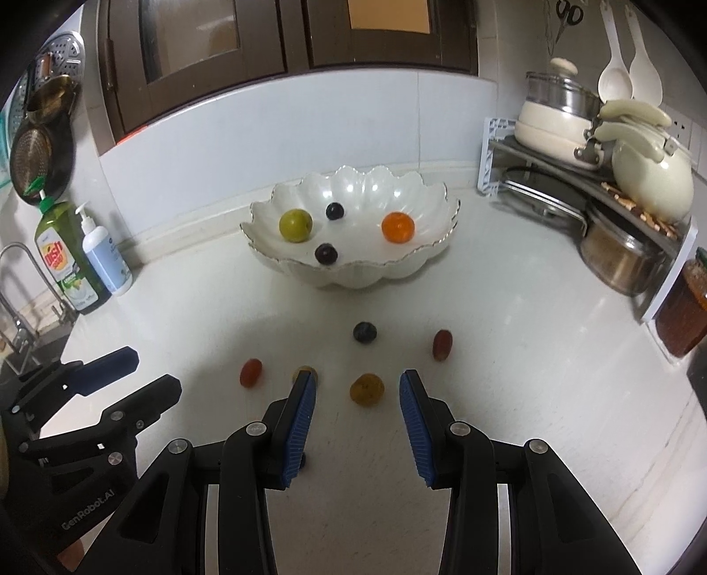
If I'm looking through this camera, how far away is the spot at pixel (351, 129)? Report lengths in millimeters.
About 398 millimeters from the camera.
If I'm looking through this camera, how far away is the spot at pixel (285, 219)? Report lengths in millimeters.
About 359 millimeters from the camera.
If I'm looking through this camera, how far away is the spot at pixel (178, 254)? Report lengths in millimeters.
About 429 millimeters from the camera.
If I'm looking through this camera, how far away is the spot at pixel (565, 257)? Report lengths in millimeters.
About 339 millimeters from the camera.
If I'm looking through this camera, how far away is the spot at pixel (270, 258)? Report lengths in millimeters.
About 271 millimeters from the camera.
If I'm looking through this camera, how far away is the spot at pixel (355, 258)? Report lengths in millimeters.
About 347 millimeters from the camera.
